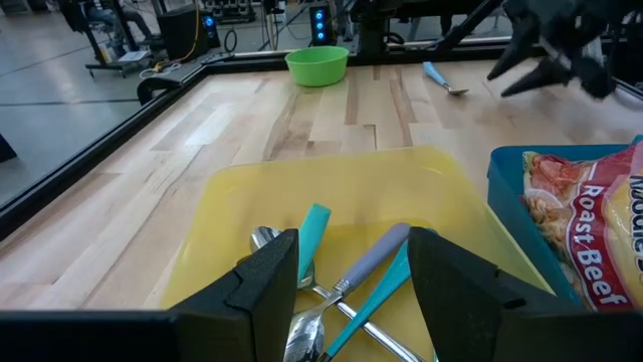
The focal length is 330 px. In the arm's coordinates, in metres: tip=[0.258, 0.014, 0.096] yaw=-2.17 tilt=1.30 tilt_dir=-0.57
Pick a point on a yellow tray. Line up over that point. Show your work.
Yellow tray: pixel (385, 187)
Spot straight below the gripper: below the picture
Gap right in the picture: about 0.032 m
Gap up in the picture: about 0.136 m
Picture right, in the arm's axes = (cos(yaw), sin(yaw)) = (cos(-2.17), sin(-2.17)) = (-0.564, -0.826)
Picture up, in the arm's axes = (-sin(yaw), cos(yaw)) = (0.826, -0.564)
Move = gap right * picture right + gap up * picture up = 0.032 * (-0.564, -0.826) + 0.136 * (0.826, -0.564) = (0.094, -0.103) m
Target = tip + move = (0.258, 0.014) + (0.094, -0.103) = (0.352, -0.089) m
Length of the move = sqrt(0.094^2 + (-0.103)^2) = 0.139 m
Already lined up (within 0.02 m)? 0.139 >= 0.02, so no
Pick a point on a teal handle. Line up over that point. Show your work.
Teal handle: pixel (398, 275)
Spot straight below the gripper: below the picture
Gap right in the picture: about 0.033 m
Gap up in the picture: about 0.069 m
Picture right, in the arm's axes = (cos(yaw), sin(yaw)) = (cos(-2.17), sin(-2.17)) = (-0.564, -0.826)
Picture up, in the arm's axes = (-sin(yaw), cos(yaw)) = (0.826, -0.564)
Move = gap right * picture right + gap up * picture up = 0.033 * (-0.564, -0.826) + 0.069 * (0.826, -0.564) = (0.038, -0.066) m
Target = tip + move = (0.258, 0.014) + (0.038, -0.066) = (0.296, -0.052) m
Length of the move = sqrt(0.038^2 + (-0.066)^2) = 0.076 m
Already lined up (within 0.02 m)? 0.076 >= 0.02, so no
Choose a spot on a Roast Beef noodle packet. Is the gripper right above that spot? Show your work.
Roast Beef noodle packet: pixel (584, 195)
Spot straight below the gripper: below the picture
Gap right in the picture: about 0.130 m
Gap up in the picture: about 0.063 m
Picture right, in the arm's axes = (cos(yaw), sin(yaw)) = (cos(-2.17), sin(-2.17)) = (-0.564, -0.826)
Picture up, in the arm's axes = (-sin(yaw), cos(yaw)) = (0.826, -0.564)
Move = gap right * picture right + gap up * picture up = 0.130 * (-0.564, -0.826) + 0.063 * (0.826, -0.564) = (-0.021, -0.143) m
Target = tip + move = (0.258, 0.014) + (-0.021, -0.143) = (0.237, -0.129) m
Length of the move = sqrt((-0.021)^2 + (-0.143)^2) = 0.145 m
Lined up (within 0.02 m)? 0.145 >= 0.02, so no
